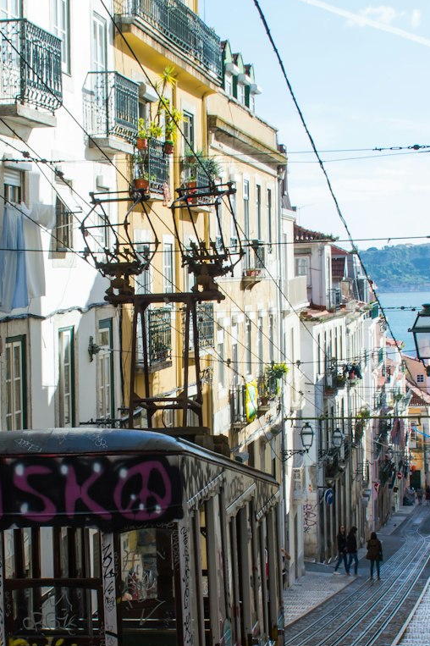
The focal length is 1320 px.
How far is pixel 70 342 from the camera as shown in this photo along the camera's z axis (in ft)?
76.6

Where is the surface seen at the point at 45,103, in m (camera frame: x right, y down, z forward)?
(-2.63, -3.39, 20.53)

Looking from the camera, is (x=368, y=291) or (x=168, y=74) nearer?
(x=168, y=74)

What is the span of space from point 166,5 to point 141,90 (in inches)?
106

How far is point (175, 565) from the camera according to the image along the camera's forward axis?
840cm

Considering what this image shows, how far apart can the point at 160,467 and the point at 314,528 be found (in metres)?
39.1

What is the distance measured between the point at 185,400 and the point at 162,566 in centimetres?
507

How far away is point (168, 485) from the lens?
329 inches

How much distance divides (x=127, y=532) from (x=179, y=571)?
1.42 ft

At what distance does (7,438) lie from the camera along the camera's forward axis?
27.9ft

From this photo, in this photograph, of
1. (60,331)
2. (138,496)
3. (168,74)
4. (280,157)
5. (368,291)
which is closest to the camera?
(138,496)

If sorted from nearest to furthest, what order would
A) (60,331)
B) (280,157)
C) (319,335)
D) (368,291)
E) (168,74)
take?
(60,331), (168,74), (280,157), (319,335), (368,291)

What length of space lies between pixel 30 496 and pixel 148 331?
19.5m

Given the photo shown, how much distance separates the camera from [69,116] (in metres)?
23.2

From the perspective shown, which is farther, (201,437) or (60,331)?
(60,331)

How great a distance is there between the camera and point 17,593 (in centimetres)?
854

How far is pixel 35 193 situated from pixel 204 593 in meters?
13.5

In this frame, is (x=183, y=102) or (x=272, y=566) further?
(x=183, y=102)

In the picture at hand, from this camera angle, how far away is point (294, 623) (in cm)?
3011

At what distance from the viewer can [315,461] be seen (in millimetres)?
47953

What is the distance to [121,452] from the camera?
27.4 feet

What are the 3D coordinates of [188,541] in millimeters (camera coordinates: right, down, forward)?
(-174, 1424, 8550)

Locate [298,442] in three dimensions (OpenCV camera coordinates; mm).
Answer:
(2822, 4042, 44485)
